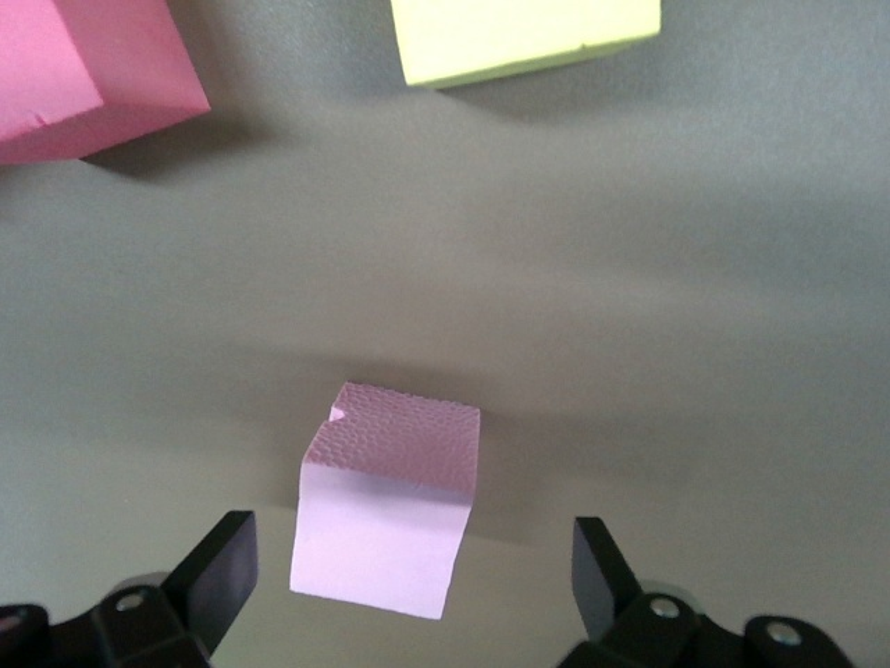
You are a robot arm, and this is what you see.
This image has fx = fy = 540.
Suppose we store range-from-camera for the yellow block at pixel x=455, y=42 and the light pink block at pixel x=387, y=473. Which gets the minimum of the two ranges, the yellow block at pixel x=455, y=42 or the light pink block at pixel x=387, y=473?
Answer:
The yellow block
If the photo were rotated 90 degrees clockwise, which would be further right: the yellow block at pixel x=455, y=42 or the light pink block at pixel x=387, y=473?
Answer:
The yellow block
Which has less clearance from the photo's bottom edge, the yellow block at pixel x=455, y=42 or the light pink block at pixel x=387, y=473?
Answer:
The light pink block
